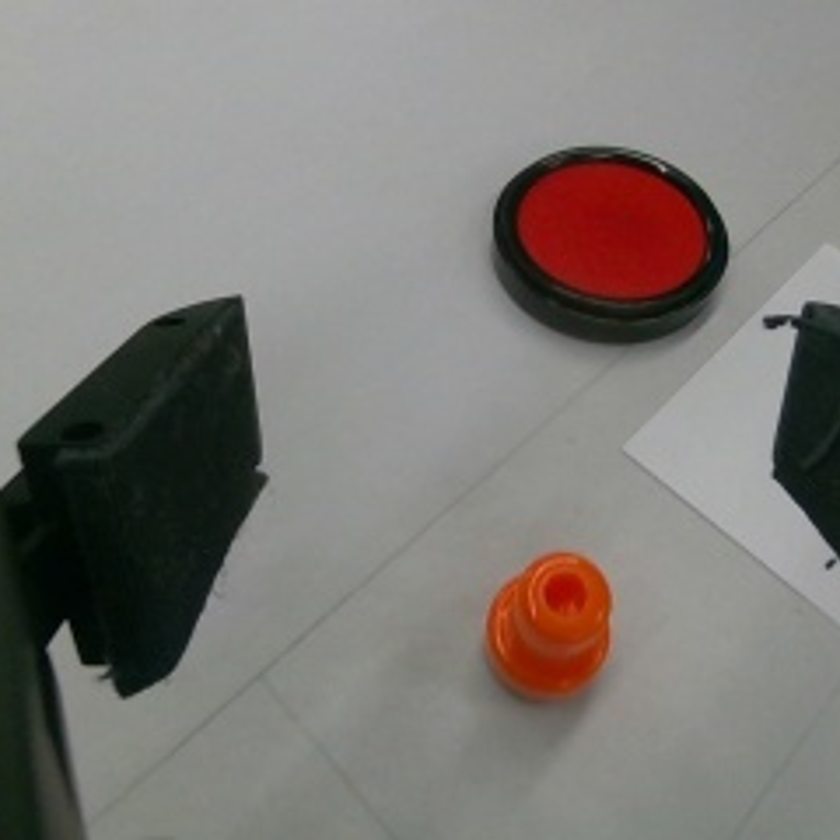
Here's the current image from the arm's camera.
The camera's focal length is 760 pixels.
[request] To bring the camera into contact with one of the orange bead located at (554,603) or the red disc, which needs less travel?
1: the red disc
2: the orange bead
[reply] 2: the orange bead
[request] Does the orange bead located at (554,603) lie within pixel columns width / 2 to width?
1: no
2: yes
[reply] 2: yes
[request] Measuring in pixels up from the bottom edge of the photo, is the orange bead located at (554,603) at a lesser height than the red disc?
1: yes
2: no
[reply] 1: yes
